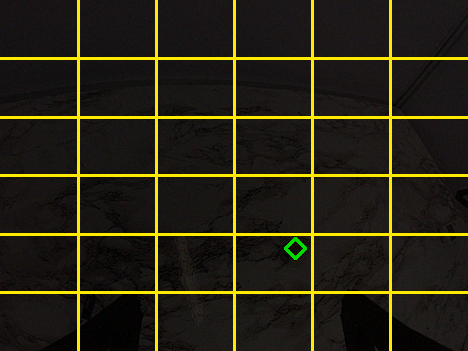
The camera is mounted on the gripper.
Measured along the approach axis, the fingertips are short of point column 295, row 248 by 17.6 cm.
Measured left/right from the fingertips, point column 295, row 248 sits 7.0 cm to the right.
